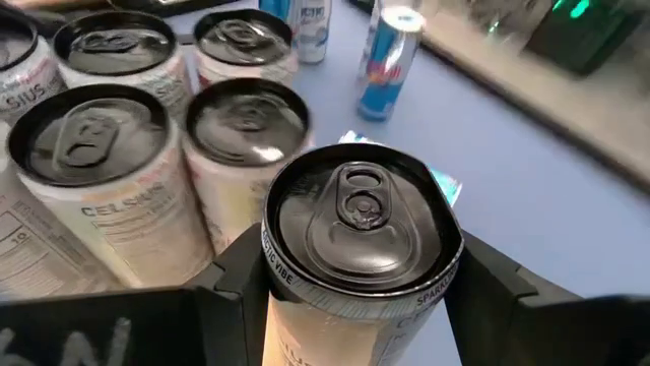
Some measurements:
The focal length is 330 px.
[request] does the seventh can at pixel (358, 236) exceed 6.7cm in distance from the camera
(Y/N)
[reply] Y
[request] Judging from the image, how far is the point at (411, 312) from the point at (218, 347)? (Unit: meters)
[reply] Best guess: 0.048m.
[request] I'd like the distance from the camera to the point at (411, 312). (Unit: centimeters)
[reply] It's 8.3cm away.
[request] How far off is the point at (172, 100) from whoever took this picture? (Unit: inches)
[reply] I'd say 6.4in.
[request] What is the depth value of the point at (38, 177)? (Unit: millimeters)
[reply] 111mm.
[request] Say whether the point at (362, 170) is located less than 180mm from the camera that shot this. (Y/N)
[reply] Y
